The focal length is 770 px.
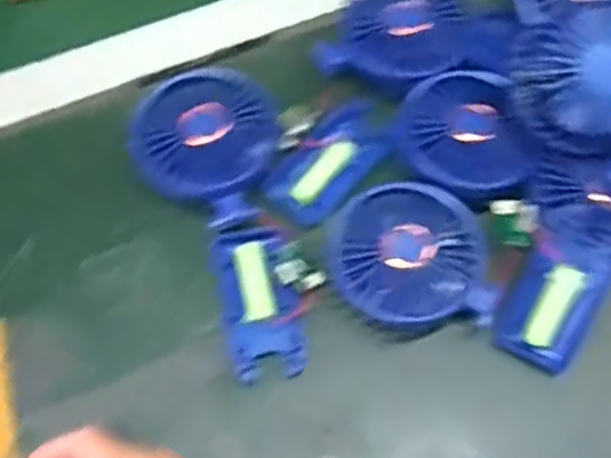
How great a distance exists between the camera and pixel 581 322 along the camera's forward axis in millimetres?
449

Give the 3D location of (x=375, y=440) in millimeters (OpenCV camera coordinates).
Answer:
(41, 122, 444)

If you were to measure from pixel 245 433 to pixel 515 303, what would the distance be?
0.579 ft

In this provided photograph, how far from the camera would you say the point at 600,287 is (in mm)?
441

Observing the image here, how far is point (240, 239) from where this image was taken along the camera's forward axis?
47.9 centimetres

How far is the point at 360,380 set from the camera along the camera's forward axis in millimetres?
461

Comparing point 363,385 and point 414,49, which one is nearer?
point 363,385

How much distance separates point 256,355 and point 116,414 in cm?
8.9

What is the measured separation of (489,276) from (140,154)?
226 mm

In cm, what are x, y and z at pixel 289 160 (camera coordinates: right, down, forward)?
(-1.0, -4.5, 50.8)

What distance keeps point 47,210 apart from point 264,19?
0.700ft

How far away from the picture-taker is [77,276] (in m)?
0.49

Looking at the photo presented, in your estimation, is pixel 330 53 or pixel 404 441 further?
pixel 330 53

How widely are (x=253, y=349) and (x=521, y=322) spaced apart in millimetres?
160

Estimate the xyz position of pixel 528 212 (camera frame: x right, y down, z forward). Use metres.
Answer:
(0.133, -0.010, 0.462)

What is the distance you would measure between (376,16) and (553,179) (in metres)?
0.16

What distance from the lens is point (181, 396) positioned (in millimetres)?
458

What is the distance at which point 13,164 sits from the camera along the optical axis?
50.4 centimetres

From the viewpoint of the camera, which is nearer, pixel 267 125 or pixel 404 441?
pixel 404 441

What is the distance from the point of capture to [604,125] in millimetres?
445

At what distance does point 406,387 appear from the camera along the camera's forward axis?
45.9 cm
